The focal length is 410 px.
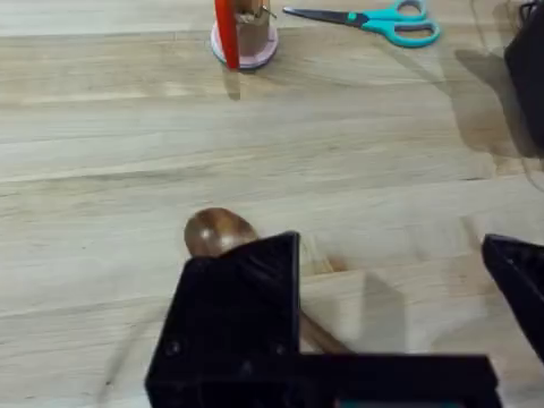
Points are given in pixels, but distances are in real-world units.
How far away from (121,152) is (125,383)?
242mm

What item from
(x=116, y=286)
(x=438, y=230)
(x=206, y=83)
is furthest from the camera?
(x=206, y=83)

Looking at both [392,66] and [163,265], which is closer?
[163,265]

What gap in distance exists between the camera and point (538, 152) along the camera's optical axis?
508mm

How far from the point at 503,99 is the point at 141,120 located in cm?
46.0

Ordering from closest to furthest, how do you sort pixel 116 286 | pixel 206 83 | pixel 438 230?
pixel 116 286
pixel 438 230
pixel 206 83

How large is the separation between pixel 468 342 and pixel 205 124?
1.262 ft

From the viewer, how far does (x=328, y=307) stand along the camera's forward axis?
0.438 m

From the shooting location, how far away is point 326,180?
48.0 centimetres

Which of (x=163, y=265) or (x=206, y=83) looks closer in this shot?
(x=163, y=265)

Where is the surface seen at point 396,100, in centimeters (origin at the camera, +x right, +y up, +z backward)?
(15.8, 13.2, -51.7)

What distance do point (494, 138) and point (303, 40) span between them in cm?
27.7

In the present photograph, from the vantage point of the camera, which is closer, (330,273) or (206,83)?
(330,273)

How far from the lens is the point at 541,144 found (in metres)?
0.471

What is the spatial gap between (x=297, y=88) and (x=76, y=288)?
0.333 metres

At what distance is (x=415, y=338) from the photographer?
17.06 inches

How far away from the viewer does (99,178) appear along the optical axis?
464 mm

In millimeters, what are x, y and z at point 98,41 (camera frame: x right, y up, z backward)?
(-208, 196, -515)

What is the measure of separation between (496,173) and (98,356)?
0.492 m

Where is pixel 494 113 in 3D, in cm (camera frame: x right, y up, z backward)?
(29.1, 11.8, -52.1)

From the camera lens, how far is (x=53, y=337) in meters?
0.415

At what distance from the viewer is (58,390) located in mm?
401

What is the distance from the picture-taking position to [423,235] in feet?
1.533
